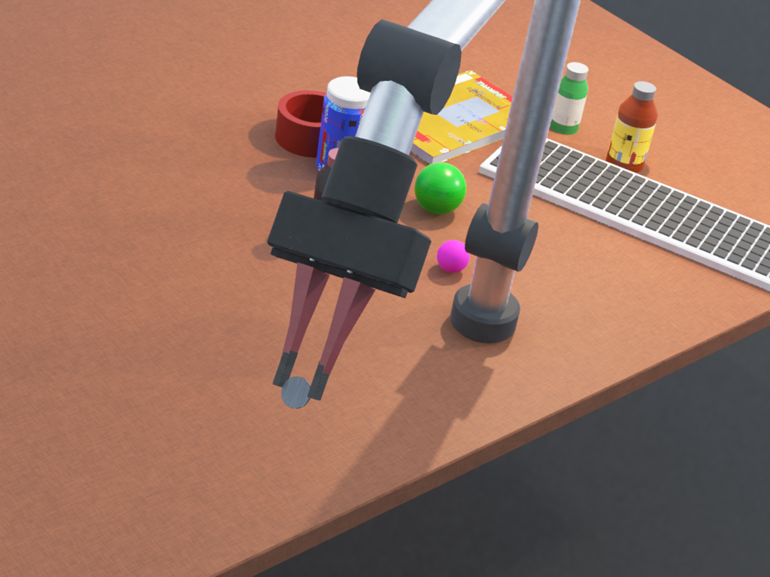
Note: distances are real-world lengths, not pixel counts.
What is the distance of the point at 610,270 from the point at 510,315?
22.1 centimetres

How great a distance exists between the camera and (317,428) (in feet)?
5.077

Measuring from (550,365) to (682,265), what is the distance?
0.300 m

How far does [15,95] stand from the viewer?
2000 mm

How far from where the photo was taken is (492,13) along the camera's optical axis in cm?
124.6

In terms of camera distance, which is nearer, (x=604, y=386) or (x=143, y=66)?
(x=604, y=386)

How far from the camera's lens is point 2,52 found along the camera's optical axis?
2.089 meters

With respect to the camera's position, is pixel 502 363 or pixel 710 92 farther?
pixel 710 92

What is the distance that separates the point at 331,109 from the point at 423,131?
20.2cm

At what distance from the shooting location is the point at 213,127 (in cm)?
200.3

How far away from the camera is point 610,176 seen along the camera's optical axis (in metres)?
2.004

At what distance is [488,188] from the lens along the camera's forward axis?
1970 mm

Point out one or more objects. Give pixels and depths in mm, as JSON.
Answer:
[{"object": "ball", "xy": [453, 256], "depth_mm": 1778}, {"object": "coin", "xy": [295, 392], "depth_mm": 1163}]

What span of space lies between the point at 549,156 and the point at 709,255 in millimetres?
274

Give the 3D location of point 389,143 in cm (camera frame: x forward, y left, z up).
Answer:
(115.3, -0.4, 11.3)

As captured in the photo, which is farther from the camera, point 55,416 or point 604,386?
point 604,386

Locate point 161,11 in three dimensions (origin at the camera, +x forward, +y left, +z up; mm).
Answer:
(2252, 342, 424)

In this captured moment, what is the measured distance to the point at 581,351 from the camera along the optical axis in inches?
67.47
